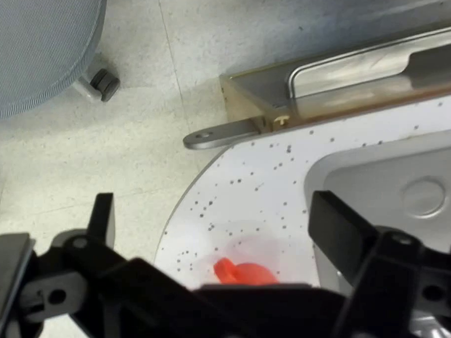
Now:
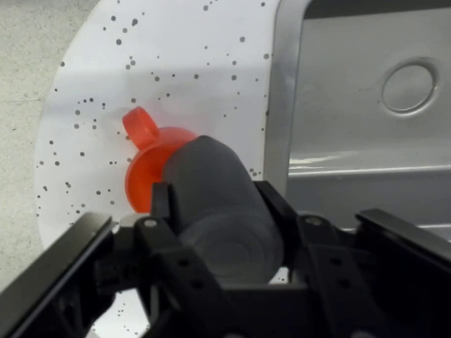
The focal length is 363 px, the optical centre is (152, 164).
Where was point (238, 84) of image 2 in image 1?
[288, 231]
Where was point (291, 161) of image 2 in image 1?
hidden
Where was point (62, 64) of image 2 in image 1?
[165, 232]
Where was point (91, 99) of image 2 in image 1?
[187, 251]
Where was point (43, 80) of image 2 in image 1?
[111, 182]
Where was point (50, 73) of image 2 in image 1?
[116, 176]
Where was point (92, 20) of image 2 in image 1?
[182, 205]
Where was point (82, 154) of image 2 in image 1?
hidden
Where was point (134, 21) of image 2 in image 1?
[210, 202]
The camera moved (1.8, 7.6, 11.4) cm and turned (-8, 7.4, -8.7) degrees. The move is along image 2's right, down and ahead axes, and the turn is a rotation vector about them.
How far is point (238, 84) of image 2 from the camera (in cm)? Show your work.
Match in image 1: (288, 231)
Lens distortion: small
Corrected for the turn = (288, 231) rotated by (8, -7.4, 8.7) degrees = (228, 193)
Shift in y = 193 - 84 = 109 px
Pixels from centre = 193 - 164 = 29 px
Depth = (focal length * move down - pixels from centre * move ahead) / shift = (363 * 7.6 - 29 * 11.4) / 109 = (2758.8 - 330.6) / 109 = 2428.2 / 109 = 22.3 cm
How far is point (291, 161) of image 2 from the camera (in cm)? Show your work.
Match in image 1: hidden, so can't triangulate
Depth: about 30.9 cm
